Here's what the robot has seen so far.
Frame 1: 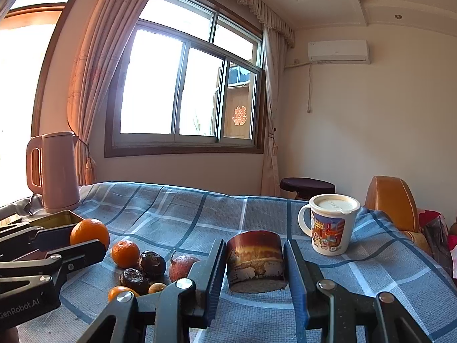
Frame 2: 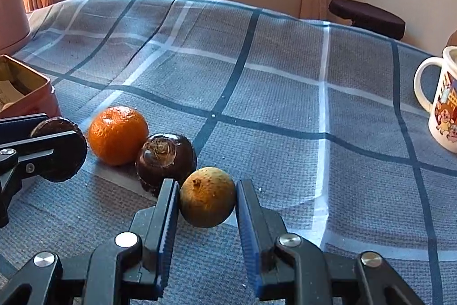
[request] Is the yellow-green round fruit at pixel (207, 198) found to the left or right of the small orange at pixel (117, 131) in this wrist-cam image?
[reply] right
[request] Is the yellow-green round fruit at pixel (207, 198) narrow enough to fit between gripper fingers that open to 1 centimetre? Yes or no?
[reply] no
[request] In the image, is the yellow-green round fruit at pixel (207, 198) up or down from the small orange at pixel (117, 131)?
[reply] down
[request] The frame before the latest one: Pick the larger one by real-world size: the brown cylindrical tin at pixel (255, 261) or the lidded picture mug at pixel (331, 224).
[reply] the lidded picture mug
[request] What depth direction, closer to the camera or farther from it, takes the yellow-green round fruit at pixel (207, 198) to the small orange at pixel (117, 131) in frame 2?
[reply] farther
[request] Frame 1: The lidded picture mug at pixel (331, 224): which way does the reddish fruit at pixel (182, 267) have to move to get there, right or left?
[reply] right
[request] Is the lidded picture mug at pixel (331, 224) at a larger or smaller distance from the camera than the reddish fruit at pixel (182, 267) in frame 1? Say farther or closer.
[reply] farther
